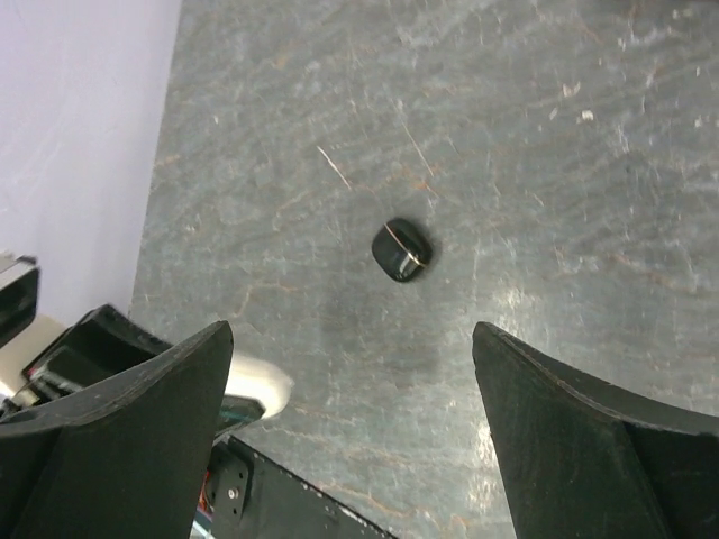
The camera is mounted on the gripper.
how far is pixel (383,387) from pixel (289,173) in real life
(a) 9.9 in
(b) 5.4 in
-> a
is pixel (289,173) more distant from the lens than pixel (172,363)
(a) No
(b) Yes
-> b
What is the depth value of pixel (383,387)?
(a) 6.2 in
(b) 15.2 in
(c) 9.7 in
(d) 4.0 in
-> b
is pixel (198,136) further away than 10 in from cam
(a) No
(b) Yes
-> b
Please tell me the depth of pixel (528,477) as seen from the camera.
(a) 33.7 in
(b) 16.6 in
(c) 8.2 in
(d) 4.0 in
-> d
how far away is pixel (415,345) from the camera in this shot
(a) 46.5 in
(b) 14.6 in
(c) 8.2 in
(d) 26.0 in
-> b
